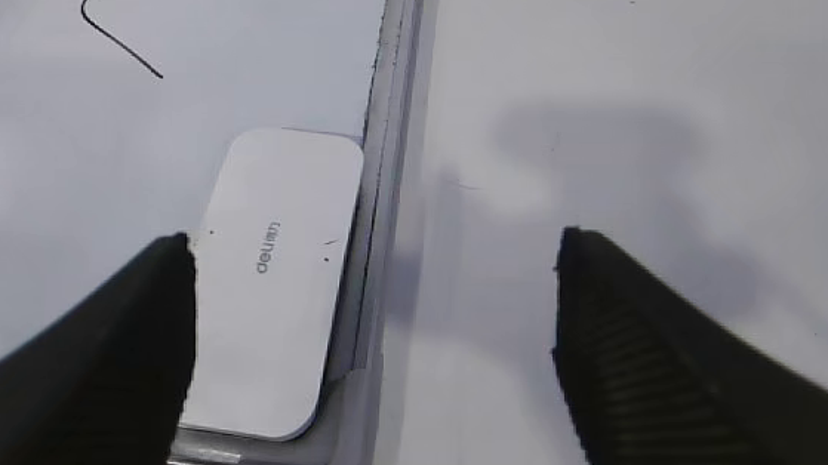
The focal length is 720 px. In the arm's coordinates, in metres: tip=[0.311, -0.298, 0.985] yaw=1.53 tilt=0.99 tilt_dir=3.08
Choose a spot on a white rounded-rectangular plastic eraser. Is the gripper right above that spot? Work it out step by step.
White rounded-rectangular plastic eraser: pixel (273, 282)
Where the gripper would land: (348, 458)
Error right in the picture ≈ -0.032 m
Error up in the picture ≈ 0.062 m
Picture right, in the arm's axes = (cos(yaw), sin(yaw)) = (cos(1.53), sin(1.53)) = (0.041, 0.999)
Picture up, in the arm's axes = (-sin(yaw), cos(yaw)) = (-0.999, 0.041)
Move = error right × picture right + error up × picture up = -0.032 × (0.041, 0.999) + 0.062 × (-0.999, 0.041) = (-0.063, -0.029) m
Target = tip + move = (0.311, -0.298) + (-0.063, -0.029) = (0.248, -0.327) m
Length of the move = √((-0.063)² + (-0.029)²) = 0.069 m
Lined up (within 0.02 m)? 0.069 ≥ 0.02, so no
